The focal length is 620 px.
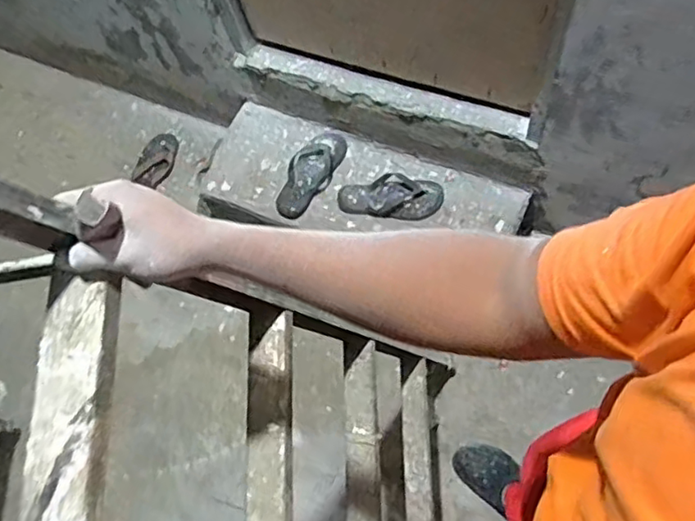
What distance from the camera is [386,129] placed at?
1487mm

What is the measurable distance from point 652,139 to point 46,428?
1.029 meters

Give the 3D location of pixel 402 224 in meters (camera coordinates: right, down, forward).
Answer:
(0.130, -0.087, 1.470)

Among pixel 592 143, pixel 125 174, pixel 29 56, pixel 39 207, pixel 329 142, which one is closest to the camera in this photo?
pixel 39 207

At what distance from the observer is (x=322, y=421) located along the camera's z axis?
1.485 metres

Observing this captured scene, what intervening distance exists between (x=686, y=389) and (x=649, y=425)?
3.0cm

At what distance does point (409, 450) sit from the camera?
4.011 feet

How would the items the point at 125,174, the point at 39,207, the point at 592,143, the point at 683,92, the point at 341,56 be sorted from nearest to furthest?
the point at 39,207
the point at 683,92
the point at 592,143
the point at 341,56
the point at 125,174

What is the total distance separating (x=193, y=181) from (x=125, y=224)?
139.0 cm

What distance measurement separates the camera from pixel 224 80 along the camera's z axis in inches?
63.04

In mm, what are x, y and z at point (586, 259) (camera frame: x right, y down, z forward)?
(145, -1, 374)

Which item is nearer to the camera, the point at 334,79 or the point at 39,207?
the point at 39,207

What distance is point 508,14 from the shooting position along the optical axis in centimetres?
108.1

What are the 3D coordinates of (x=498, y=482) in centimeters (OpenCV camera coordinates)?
(33.8, 49.7, 137.8)

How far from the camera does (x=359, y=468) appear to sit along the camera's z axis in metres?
0.944

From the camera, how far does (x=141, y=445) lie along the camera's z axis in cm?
150.7

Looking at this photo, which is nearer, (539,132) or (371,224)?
(539,132)

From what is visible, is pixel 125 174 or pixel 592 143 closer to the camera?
pixel 592 143

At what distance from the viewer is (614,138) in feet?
3.703

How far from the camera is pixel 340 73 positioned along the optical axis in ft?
4.751

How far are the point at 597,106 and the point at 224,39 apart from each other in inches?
34.31

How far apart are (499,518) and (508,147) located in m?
0.837

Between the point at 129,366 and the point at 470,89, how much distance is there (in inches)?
42.54
